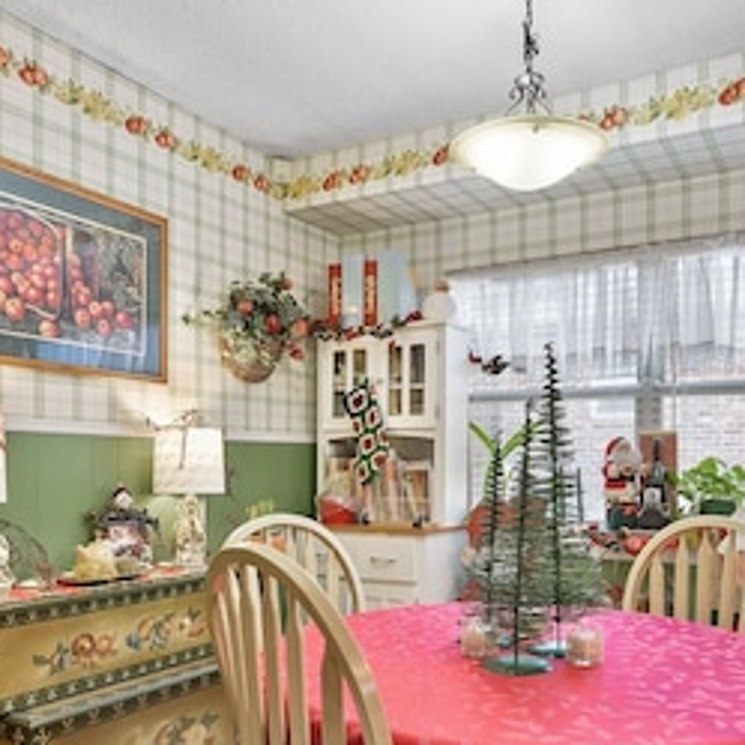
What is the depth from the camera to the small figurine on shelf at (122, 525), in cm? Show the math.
Opposite edges: (95, 511), (151, 563)
Actual size across the view ≈ 26.8 cm
Size in pixels = √((151 - 95)² + (563 - 511)²) = 76 px
Focal length ≈ 810 px
Distance = focal length · actual size / size in pixels = 810 · 26.8 / 76 = 285.6 cm
